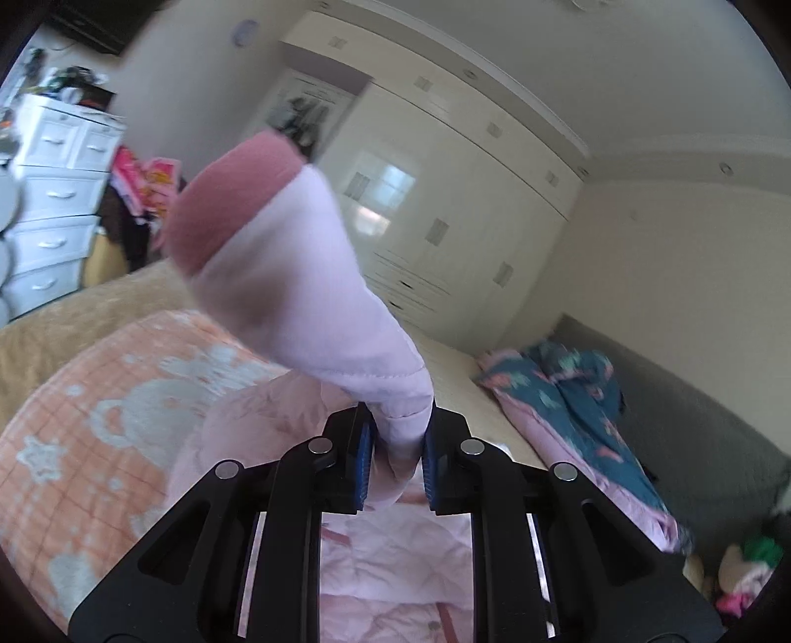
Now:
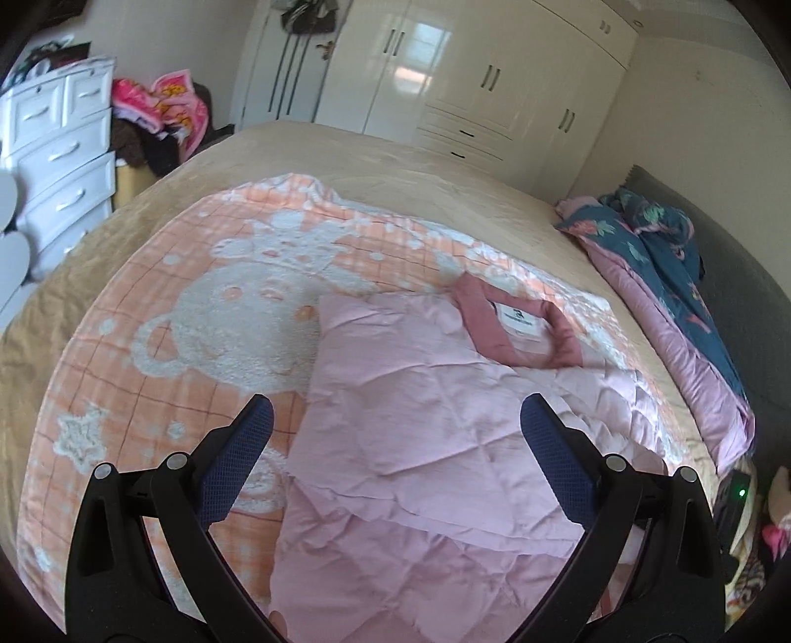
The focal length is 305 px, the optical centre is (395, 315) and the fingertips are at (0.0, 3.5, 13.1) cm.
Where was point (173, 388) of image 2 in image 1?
[117, 455]
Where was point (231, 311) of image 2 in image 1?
[167, 415]
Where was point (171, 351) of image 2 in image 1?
[120, 429]
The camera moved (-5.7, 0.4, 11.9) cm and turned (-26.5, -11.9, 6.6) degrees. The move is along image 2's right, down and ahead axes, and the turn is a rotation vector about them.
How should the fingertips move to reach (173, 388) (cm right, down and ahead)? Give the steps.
Match in image 1: (117, 455)
Lens distortion: too large to triangulate
Depth ≈ 21.6 cm
Right of the camera ≈ -20.0 cm
Down from the camera ≈ 6.6 cm
Offset = (right, down, depth) - fingertips = (-20.0, 6.6, 21.6) - (0.0, 3.5, 13.1) = (-20.0, 3.1, 8.5) cm
Would the fingertips close on that exact spot? no
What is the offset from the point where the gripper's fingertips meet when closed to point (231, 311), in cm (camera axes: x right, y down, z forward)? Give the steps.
Match in image 1: (167, 415)
Lens distortion: too large to triangulate
Depth ≈ 30.3 cm
Right of the camera ≈ -18.2 cm
Down from the camera ≈ -0.4 cm
Offset = (right, down, depth) - fingertips = (-18.2, -0.4, 30.3) - (0.0, 3.5, 13.1) = (-18.2, -3.9, 17.2) cm
Would the fingertips close on that exact spot? no
